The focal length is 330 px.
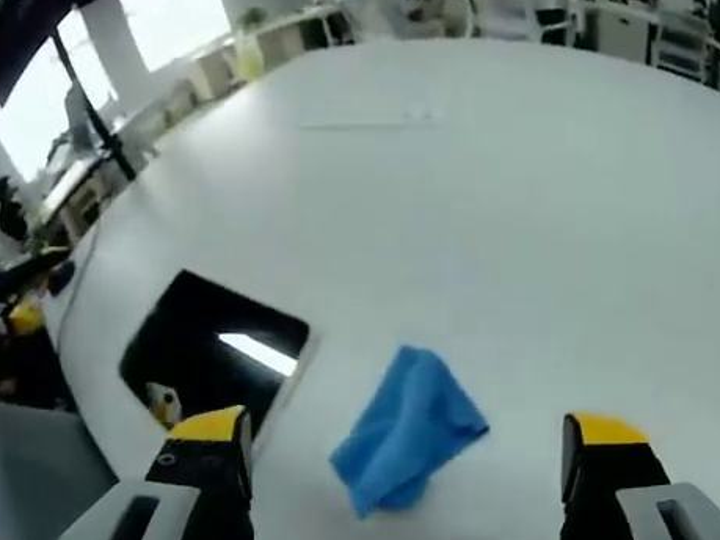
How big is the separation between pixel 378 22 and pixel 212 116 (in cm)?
156.0

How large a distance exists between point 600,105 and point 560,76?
0.507ft

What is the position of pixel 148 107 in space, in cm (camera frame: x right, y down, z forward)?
(-204.0, -149.7, 237.9)

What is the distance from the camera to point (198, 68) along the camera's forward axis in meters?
3.733

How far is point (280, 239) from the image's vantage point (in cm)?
37.0

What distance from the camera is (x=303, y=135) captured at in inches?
21.09

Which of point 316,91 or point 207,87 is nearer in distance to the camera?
point 316,91

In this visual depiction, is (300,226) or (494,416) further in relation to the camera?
(300,226)

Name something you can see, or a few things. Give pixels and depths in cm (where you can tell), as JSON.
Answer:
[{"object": "mirror", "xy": [210, 349]}, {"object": "cloth", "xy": [407, 427], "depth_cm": 18.9}]

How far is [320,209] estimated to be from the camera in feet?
1.266

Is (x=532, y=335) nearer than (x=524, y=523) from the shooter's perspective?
No

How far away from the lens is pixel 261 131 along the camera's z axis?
0.612m

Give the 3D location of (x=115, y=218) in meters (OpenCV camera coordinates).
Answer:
(-0.555, -0.110, 0.590)

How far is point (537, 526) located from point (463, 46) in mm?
992

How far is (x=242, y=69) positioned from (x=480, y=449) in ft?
14.842

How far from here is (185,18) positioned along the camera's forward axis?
335.9cm

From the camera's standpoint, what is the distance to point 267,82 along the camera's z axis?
2.919 feet

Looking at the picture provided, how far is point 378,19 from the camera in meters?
1.694
